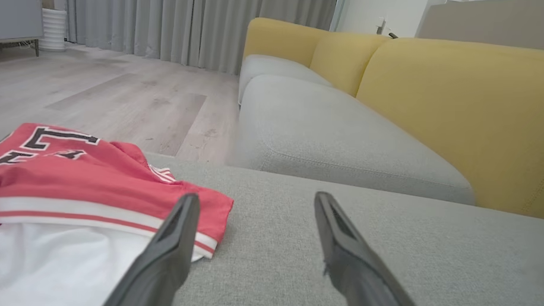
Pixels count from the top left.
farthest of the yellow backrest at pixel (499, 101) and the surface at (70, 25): The surface at (70, 25).
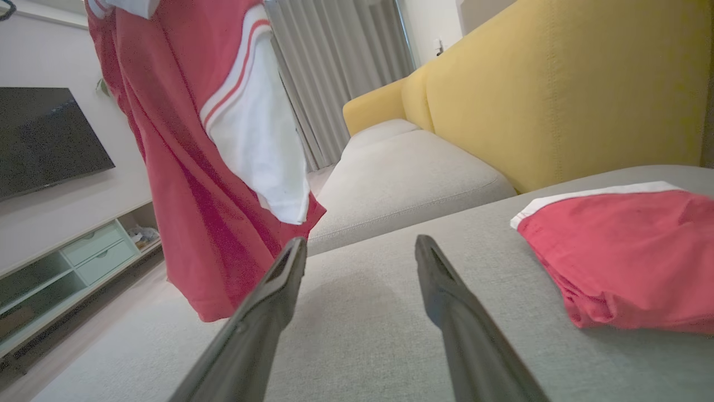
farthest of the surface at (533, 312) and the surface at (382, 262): The surface at (382, 262).
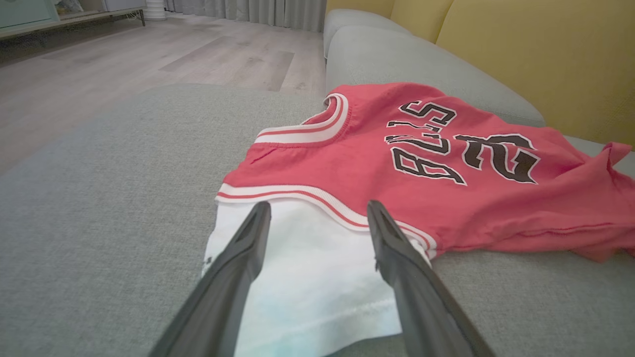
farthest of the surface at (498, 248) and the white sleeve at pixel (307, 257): The surface at (498, 248).
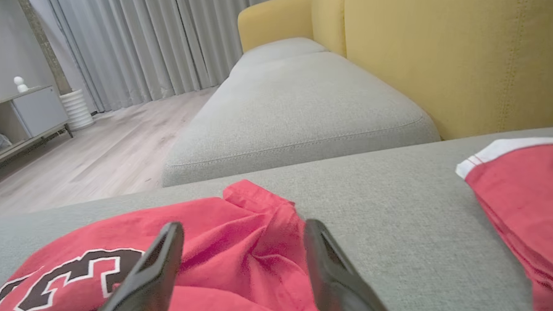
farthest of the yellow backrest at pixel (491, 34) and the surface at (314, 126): The surface at (314, 126).
